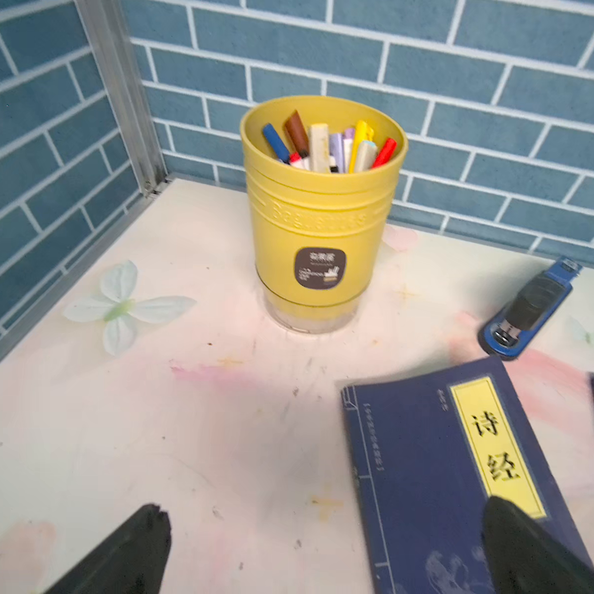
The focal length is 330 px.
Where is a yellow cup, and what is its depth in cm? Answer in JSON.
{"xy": [317, 215], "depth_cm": 21.6}
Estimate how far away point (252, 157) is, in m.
0.21
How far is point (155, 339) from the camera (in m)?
0.30
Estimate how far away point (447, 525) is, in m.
0.22
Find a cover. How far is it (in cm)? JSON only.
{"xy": [442, 442], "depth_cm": 24.9}
